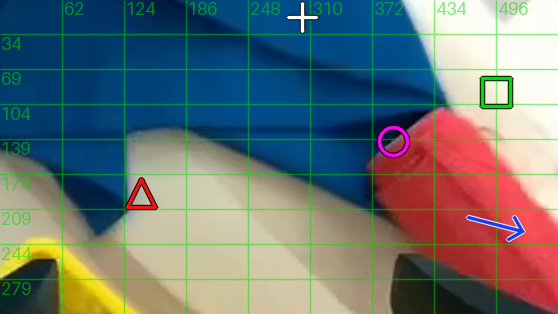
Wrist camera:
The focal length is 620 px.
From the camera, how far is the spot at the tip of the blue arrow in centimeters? 22
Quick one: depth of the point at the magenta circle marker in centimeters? 24
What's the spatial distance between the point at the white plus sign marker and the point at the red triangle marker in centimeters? 10
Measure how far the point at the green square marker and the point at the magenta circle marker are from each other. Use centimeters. 7
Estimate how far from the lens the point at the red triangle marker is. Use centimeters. 24
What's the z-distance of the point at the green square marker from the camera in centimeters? 28
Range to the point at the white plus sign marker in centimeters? 27
